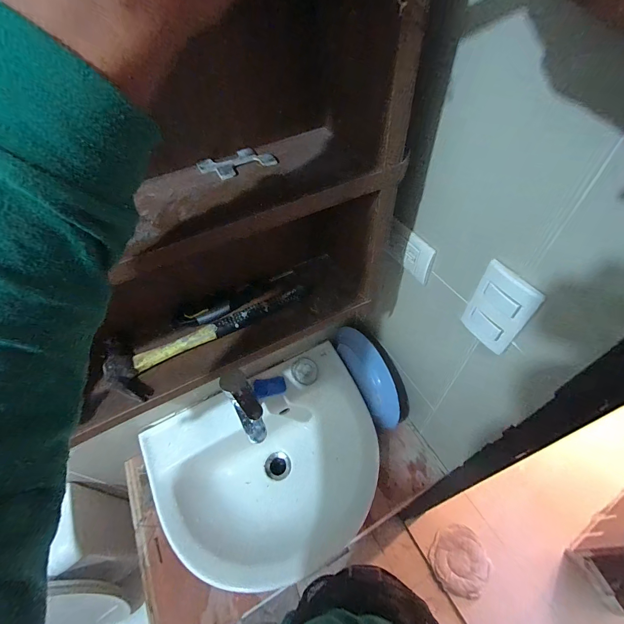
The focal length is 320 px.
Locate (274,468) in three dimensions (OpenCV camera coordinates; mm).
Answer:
(-88, 363, 735)

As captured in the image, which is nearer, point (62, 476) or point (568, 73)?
point (62, 476)

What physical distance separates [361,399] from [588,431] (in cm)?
135.3

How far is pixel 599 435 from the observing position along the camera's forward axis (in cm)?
137.9

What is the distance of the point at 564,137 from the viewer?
0.256m

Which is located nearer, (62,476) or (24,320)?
(24,320)

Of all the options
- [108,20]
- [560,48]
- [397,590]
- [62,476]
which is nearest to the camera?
[108,20]

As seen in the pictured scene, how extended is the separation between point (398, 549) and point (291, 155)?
1299mm

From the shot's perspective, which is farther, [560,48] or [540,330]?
[540,330]

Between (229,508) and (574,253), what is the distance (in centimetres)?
72.4

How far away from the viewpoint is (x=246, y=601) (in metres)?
0.564

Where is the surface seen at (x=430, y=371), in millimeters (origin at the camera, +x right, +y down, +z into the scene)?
(226, 113, 603)

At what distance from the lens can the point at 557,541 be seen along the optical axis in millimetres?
1184

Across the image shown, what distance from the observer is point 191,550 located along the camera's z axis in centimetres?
57.7

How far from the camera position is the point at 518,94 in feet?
0.900

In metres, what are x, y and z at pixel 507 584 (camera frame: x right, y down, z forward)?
(0.642, 0.896, 1.043)

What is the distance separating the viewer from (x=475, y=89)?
11.98 inches

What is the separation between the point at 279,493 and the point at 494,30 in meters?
0.802

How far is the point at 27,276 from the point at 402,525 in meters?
1.382

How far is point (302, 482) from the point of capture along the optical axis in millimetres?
711

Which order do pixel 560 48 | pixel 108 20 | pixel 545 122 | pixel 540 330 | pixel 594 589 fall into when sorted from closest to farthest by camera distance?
pixel 108 20, pixel 560 48, pixel 545 122, pixel 540 330, pixel 594 589

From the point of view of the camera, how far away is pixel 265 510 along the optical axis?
671mm

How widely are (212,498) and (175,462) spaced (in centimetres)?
10.9
